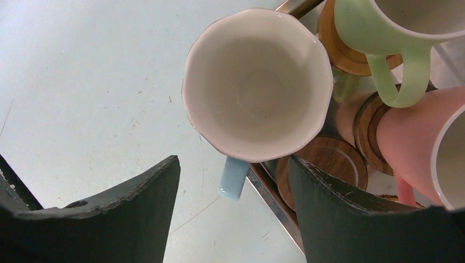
Once the photo is flipped top to bottom, which side of the frame holds the pink cup at (420, 133), left or right?
Answer: right
Would at least one of these be false in the camera view: 'the pink cup at (420, 133) is right of the gripper', 'the gripper is left of the pink cup at (420, 133)'?
Answer: no
If you slide a sheet of paper down over the printed photo from its top edge, which of the light green cup at (385, 27) or the pink cup at (420, 133) gets hidden first?
Answer: the light green cup
Which side of the dark brown coaster at (328, 153) would you tap to send it toward the middle of the picture, left or right?
Answer: right
